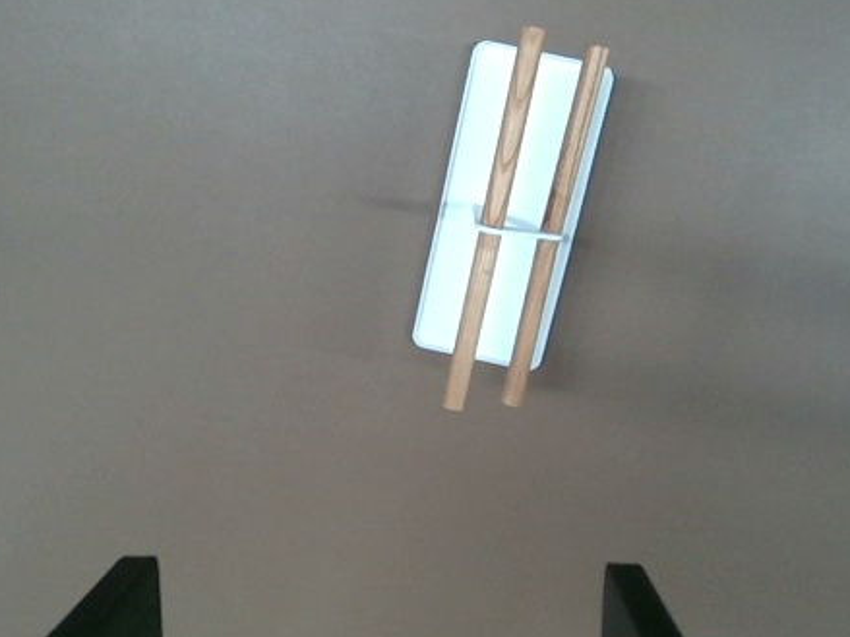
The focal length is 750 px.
The planar move that aligns the end effector with the white tray at (463, 179) is 35 millimeters to the right and 135 millimeters up.
The white tray at (463, 179) lies ahead of the gripper tips, along the gripper axis, by 426 millimeters.
